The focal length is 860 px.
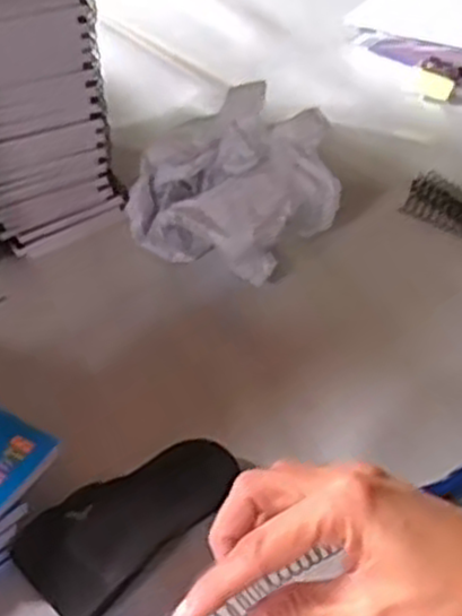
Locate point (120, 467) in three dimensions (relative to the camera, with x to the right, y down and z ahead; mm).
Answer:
(-61, 89, 467)

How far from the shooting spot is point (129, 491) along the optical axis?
0.436 meters

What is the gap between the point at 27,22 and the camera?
0.501 metres

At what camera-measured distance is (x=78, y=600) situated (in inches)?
15.70

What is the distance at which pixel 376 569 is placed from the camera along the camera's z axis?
306 millimetres

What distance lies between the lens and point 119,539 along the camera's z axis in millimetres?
420

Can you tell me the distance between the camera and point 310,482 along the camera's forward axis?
0.339 metres

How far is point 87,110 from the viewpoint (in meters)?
0.554

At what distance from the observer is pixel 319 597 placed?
32.1 cm

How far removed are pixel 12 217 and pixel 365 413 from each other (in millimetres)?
270

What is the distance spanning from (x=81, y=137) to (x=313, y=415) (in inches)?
9.41

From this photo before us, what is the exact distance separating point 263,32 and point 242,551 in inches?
22.35

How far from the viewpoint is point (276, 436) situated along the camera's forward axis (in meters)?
0.470

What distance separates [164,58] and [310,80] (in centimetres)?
12.7

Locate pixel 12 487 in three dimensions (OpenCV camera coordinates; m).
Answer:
(-0.108, 0.089, 0.413)

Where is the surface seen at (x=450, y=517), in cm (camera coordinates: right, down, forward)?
(8.0, 7.7, 31.5)
